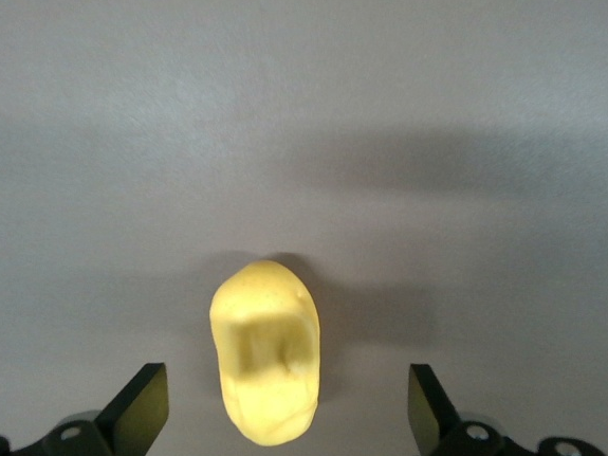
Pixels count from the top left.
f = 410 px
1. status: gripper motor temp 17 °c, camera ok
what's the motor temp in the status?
17 °c
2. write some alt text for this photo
a yellow oblong lump on a plain grey surface between two dark gripper fingers.
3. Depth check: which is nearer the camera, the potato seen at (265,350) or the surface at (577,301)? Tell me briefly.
The potato seen at (265,350) is the nearer one.
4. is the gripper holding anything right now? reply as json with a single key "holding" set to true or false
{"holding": false}
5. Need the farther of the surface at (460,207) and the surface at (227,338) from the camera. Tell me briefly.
That would be the surface at (460,207).
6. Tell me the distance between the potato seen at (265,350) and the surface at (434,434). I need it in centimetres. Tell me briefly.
They're about 8.5 centimetres apart.
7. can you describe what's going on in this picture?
a smooth yellow oblong lump, a bit like a peeled potato, is lying on a plain grey surface. two dark gripper fingers poke in from the bottom corners, one on each side of it. soft shadows fall across the lump and the surface.
